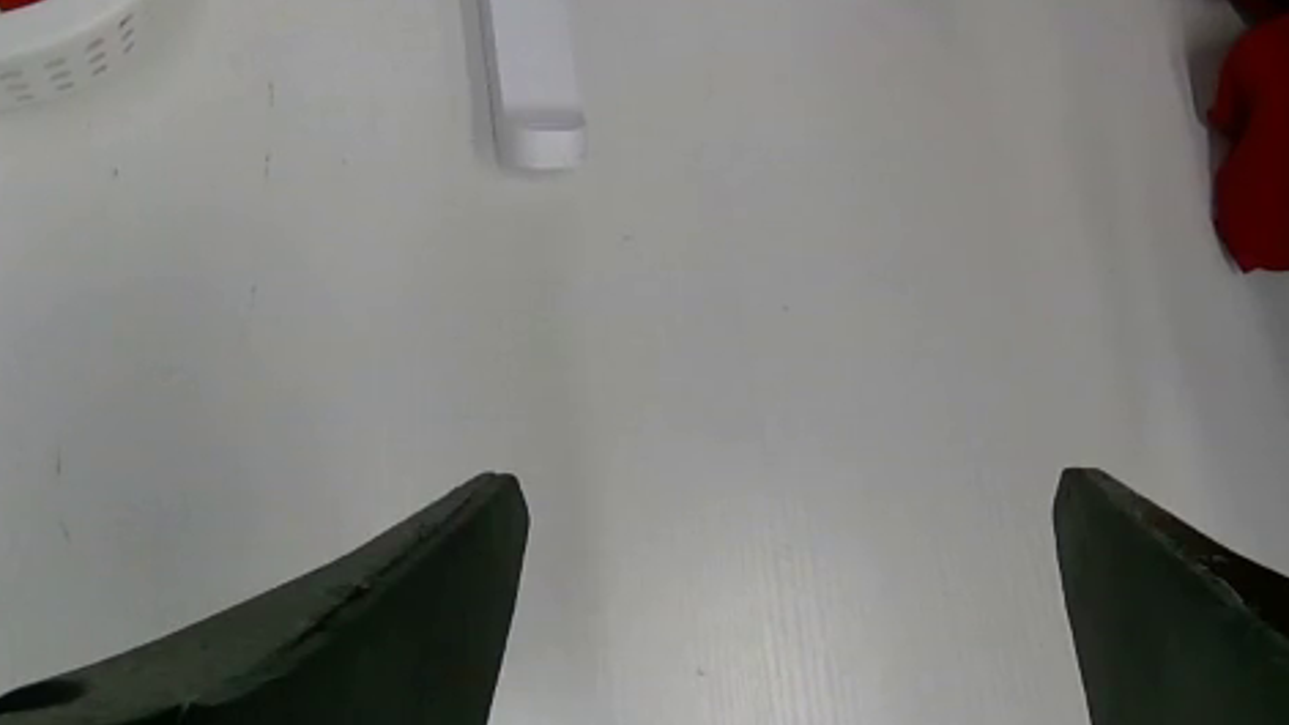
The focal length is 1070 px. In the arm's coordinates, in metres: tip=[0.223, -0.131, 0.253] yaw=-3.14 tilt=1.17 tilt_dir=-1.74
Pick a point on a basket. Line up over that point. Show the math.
Basket: at (34, 56)
Going straight down, the gripper lands at: (534, 570)
Offset right in the image ~ -0.143 m
Offset up in the image ~ 0.121 m
Image right, in the arm's axes = (cos(yaw), sin(yaw)) = (cos(-3.14), sin(-3.14)) = (-1.000, -0.002)
Image up, in the arm's axes = (-sin(yaw), cos(yaw)) = (0.002, -1.000)
Move = offset right * image right + offset up * image up = -0.143 * (-1.000, -0.002) + 0.121 * (0.002, -1.000) = (0.143, -0.121) m
Target = tip + move = (0.223, -0.131) + (0.143, -0.121) = (0.366, -0.252) m
Distance to move = sqrt(0.143**2 + (-0.121)**2) = 0.187 m
Lined up before the move (within 0.02 m)? 0.187 >= 0.02, so no
